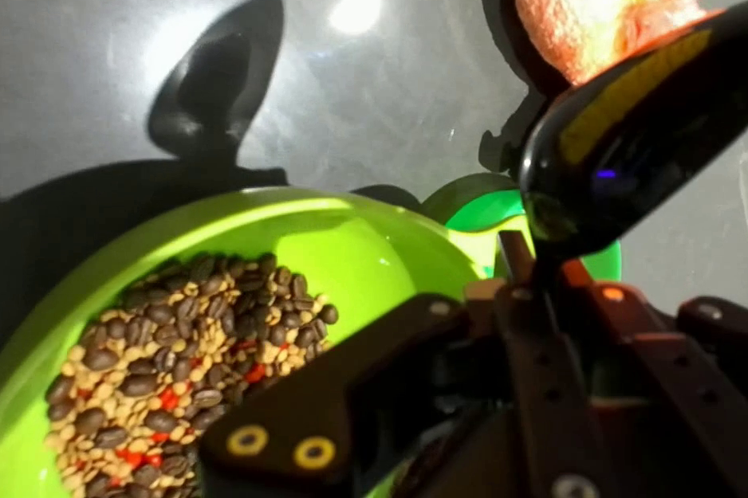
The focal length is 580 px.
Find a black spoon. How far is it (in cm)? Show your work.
Position in the image: (671, 116)
Edge pixels: (639, 54), (721, 154)
Span in the image = sqrt((721 - 639)**2 + (154 - 54)**2) = 129 px
Physical span ~ 2.6 cm
Distance = focal length * physical span / span in the image = 580 * 2.6 / 129 = 11.7 cm
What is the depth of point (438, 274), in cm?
22.8
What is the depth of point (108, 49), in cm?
20.6
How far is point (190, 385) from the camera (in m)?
0.23
